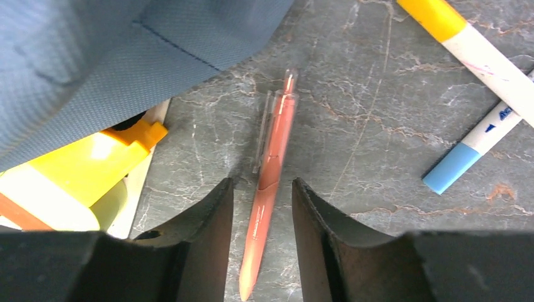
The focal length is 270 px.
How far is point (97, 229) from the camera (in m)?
0.121
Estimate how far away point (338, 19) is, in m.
0.127
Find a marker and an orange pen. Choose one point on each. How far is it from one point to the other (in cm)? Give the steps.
Marker: pixel (501, 119), depth ≈ 14.2 cm
Orange pen: pixel (281, 107), depth ≈ 13.8 cm
Offset across the image ≈ 11.7 cm
Depth offset = 14.2 - 13.8 = 0.4 cm
Straight-line distance = sqrt(offset across the image^2 + depth offset^2) = sqrt(11.7^2 + 0.4^2) = 11.7 cm
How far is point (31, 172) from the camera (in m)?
0.109
